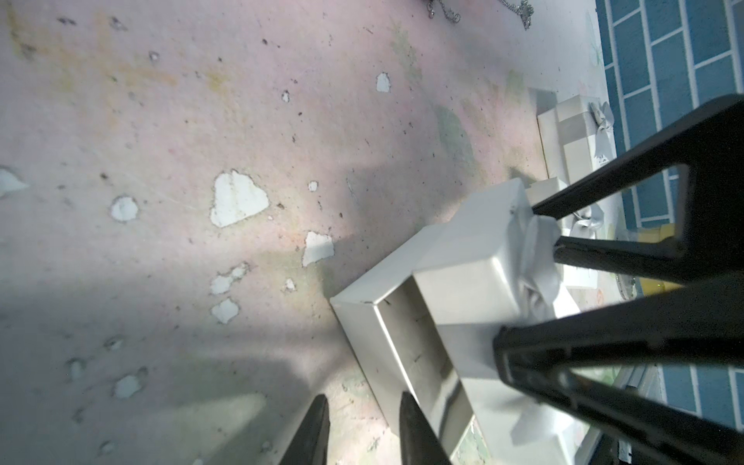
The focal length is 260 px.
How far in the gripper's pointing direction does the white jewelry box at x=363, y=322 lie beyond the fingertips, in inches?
0.5 inches

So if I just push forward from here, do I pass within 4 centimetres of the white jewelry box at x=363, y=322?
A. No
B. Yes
B.

